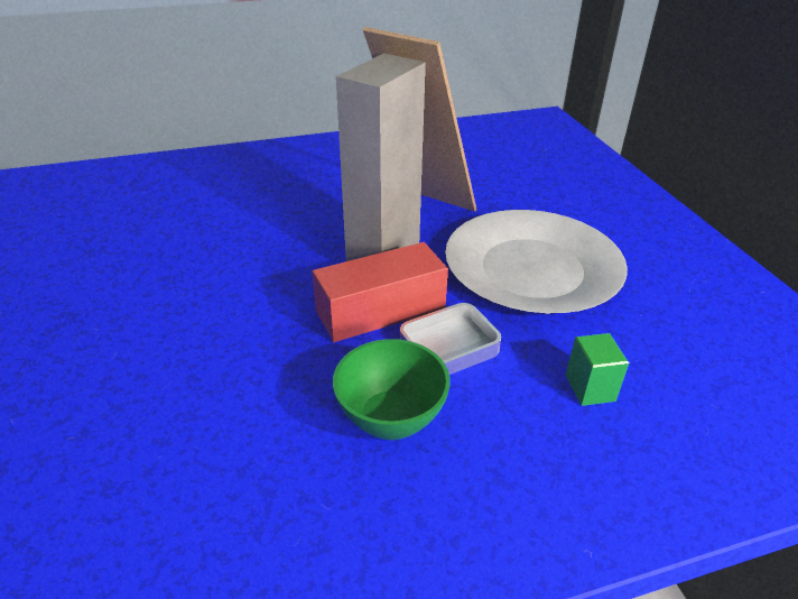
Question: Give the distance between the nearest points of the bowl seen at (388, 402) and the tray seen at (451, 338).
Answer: Approx. 14 mm

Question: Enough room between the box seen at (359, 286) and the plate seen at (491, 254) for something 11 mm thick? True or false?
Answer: True

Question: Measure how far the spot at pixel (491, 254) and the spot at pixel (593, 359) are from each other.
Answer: Approx. 212 mm

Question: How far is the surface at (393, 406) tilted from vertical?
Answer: Approx. 90 degrees

